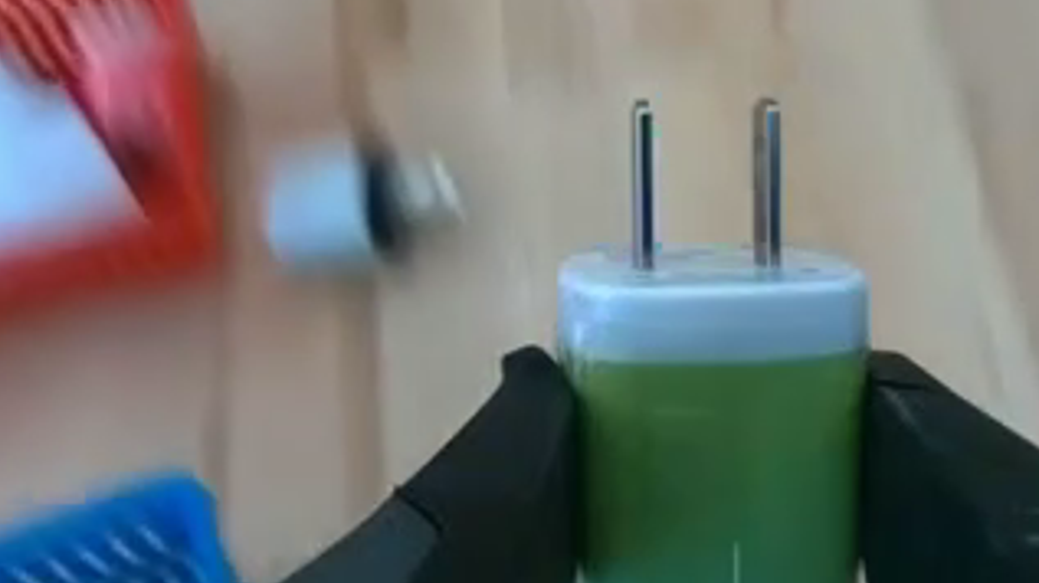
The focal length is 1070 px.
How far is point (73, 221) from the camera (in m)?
0.27
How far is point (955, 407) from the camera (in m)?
0.09
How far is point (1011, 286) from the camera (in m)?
0.29
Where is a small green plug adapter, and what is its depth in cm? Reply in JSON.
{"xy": [712, 447], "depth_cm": 8.9}
